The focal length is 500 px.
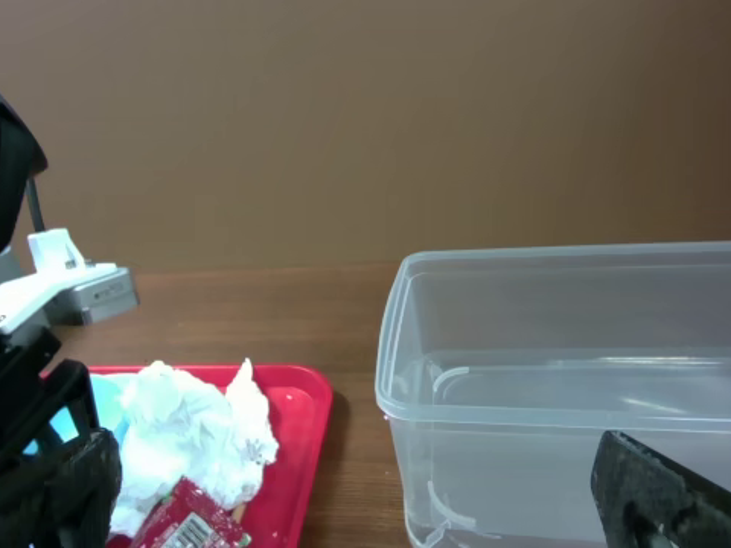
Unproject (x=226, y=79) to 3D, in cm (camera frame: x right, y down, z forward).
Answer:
(-15.7, -21.9, 55.1)

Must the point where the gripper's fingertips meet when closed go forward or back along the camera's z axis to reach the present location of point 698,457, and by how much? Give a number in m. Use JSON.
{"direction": "forward", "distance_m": 0.121}

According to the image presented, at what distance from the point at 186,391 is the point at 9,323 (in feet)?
0.397

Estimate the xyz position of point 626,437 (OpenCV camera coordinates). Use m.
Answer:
(0.047, 0.029, 0.089)

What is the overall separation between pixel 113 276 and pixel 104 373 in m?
0.218

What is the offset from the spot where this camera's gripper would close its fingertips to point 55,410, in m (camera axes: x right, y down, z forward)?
(-0.147, 0.031, 0.138)

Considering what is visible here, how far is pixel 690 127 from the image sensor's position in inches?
20.39

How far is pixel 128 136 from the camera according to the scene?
59.6cm

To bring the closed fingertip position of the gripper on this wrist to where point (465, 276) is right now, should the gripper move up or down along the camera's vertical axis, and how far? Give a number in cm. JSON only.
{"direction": "up", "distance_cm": 3.3}

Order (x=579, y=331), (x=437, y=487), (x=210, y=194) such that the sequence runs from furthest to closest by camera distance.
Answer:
(x=210, y=194)
(x=579, y=331)
(x=437, y=487)

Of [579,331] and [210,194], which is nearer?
[579,331]

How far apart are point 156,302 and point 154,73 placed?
268 millimetres

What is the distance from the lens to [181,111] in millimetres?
574

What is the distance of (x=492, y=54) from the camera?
0.508 metres

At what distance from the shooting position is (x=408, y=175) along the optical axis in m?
0.579

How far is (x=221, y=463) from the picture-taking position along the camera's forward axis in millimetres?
301

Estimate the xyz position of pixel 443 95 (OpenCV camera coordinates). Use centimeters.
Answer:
(8.4, -19.3, 53.3)

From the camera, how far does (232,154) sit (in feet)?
1.941

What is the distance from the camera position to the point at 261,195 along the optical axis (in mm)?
612

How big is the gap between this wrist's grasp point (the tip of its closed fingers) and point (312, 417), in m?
0.296

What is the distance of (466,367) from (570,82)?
32.1 cm

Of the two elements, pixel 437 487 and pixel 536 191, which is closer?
pixel 437 487

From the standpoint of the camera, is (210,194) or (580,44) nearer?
(580,44)

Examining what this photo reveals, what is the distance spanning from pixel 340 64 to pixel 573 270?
1.081ft

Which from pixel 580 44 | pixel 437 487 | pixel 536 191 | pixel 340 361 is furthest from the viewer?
pixel 536 191

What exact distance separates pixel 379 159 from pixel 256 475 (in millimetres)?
378

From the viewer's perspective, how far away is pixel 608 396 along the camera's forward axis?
36.7cm
